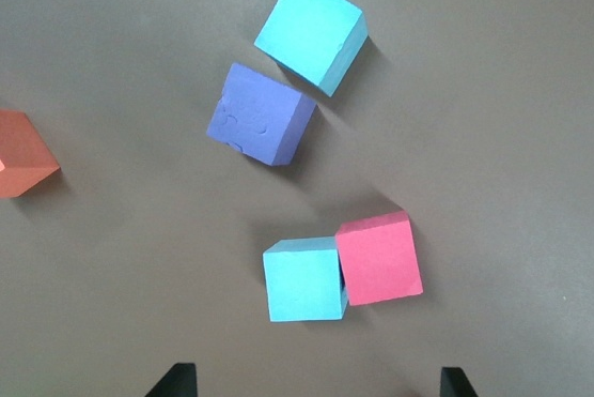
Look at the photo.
Query: To shift a digital zoom from framing the red block seen at (27, 162) to framing the pink cube seen at (376, 247), which horizontal direction must the view pan in the image, left or right?
Result: Right.
Query: For a person standing where the camera is and facing the same way, which hand, right or left, is farther from the red block seen at (27, 162)?
Result: Right.
